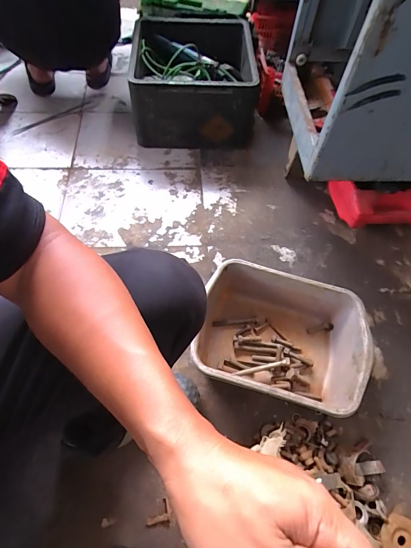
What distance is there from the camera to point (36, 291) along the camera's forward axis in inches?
10.09

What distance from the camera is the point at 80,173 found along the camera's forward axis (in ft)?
3.00

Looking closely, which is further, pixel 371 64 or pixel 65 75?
pixel 65 75

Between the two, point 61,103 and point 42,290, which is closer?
point 42,290

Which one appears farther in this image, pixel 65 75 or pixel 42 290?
pixel 65 75

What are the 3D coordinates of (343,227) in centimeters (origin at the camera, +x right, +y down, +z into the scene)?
(38.2, -12.9, 88.4)

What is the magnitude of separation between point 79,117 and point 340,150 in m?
0.79

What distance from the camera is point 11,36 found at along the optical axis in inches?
33.07

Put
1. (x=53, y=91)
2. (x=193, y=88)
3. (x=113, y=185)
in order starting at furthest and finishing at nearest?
(x=53, y=91), (x=113, y=185), (x=193, y=88)

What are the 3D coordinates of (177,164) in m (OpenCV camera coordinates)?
(-0.085, -0.332, 0.974)

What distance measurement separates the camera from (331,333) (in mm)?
740

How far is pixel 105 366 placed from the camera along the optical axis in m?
0.22

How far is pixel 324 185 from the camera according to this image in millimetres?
949

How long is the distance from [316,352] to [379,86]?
529 mm

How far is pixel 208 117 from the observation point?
890 mm

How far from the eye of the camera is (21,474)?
1.439 feet

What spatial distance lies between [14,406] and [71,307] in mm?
162

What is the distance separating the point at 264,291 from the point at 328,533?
1.937 ft

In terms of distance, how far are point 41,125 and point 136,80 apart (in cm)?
38.7

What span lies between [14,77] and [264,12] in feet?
2.59

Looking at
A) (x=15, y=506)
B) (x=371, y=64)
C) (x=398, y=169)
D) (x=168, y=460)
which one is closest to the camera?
(x=168, y=460)

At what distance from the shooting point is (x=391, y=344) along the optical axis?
0.74 m

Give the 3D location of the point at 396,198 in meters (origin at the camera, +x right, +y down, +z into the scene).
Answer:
(0.481, -0.190, 0.806)
